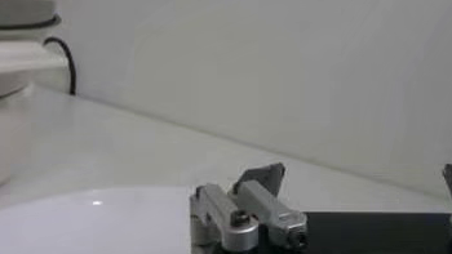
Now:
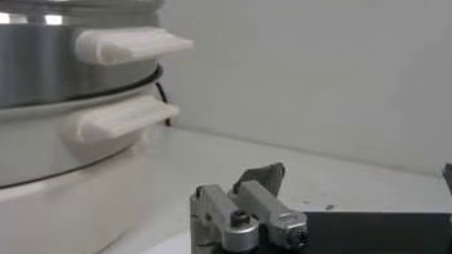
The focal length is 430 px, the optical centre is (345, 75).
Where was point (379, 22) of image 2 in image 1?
[310, 11]
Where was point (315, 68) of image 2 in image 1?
[241, 51]
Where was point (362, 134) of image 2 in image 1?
[281, 124]
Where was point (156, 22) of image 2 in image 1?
out of view
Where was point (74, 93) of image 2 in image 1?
out of view
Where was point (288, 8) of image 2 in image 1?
out of view
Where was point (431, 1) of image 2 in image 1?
out of view
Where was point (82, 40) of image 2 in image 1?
out of view
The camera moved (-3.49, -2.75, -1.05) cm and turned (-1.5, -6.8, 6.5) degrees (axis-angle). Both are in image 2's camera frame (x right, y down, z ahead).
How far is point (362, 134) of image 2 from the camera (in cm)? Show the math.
In image 1: (281, 124)
Lens distortion: small
Without the rotation = (281, 124) rotated by (1.5, 6.8, -6.5) degrees = (338, 116)
Shift in x = 338 - 362 = -24 px
Pixels from centre = 338 - 345 = -7 px
Depth = (focal length * move right - pixels from centre * move ahead) / shift = (430 * (-3.49) - (-7) * (-1.05)) / (-24) = (-1500.7 - 7.35) / (-24) = -1508.05 / (-24) = 62.8 cm
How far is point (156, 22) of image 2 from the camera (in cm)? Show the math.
In image 1: out of view, so can't triangulate
Depth ~ 39.6 cm
